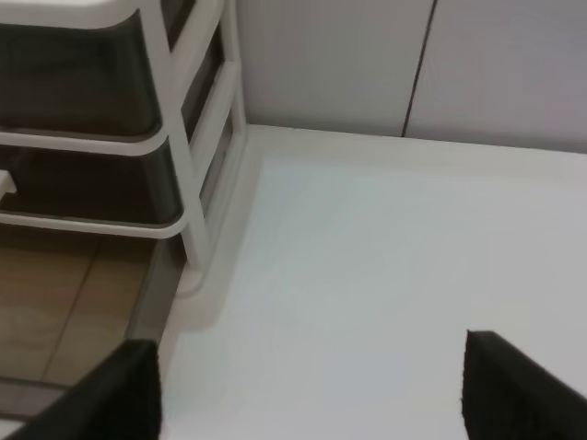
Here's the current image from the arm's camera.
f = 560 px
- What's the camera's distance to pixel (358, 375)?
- 46.5 centimetres
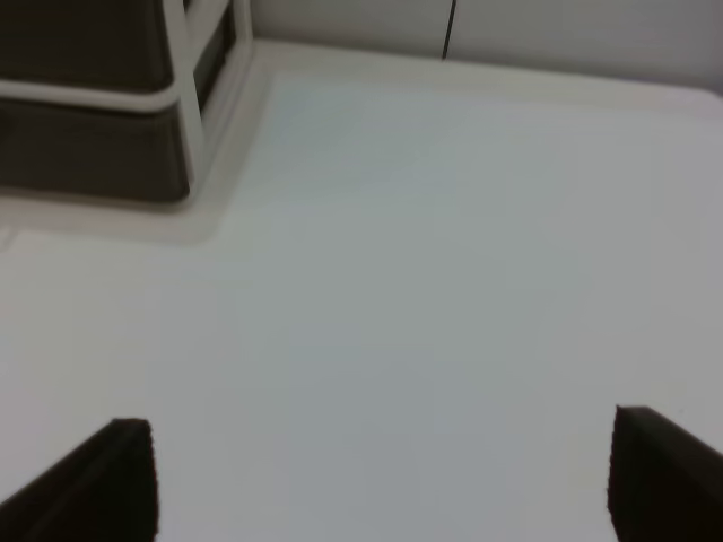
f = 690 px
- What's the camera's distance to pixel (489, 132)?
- 59.2 centimetres
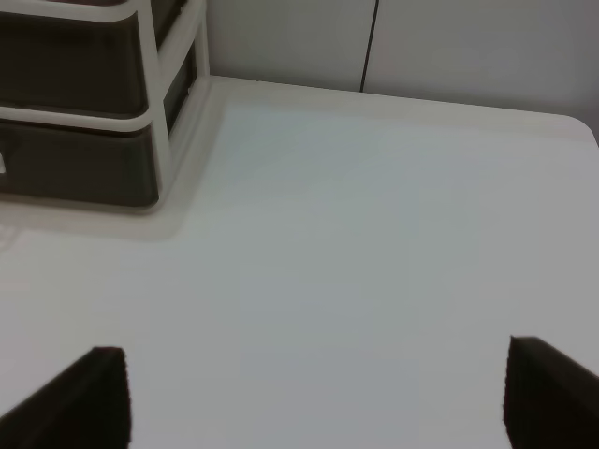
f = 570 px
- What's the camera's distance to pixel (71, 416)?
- 9.4 centimetres
